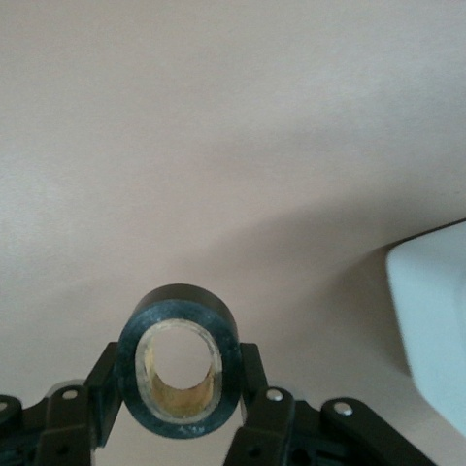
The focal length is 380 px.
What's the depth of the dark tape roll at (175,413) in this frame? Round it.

Around 5 inches.

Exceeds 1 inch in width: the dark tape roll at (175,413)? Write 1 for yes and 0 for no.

1

